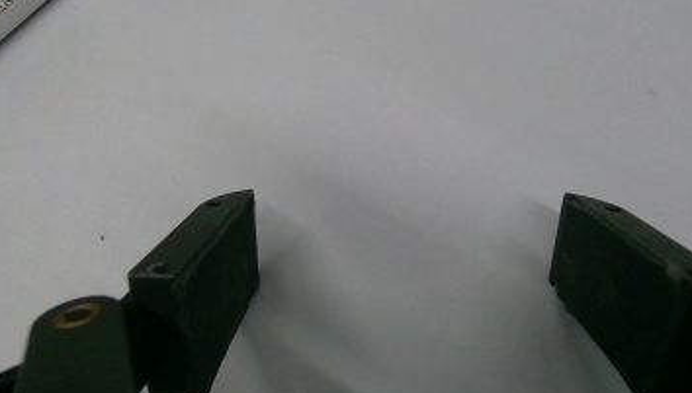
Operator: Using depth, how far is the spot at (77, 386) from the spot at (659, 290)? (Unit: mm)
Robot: About 74 millimetres.
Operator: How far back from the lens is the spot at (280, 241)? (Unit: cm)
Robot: About 10.9 centimetres.
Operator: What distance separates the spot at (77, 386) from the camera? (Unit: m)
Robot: About 0.047 metres.
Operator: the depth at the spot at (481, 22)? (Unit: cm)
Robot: About 14.5 centimetres.
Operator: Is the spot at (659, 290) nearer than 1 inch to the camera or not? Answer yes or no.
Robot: No.
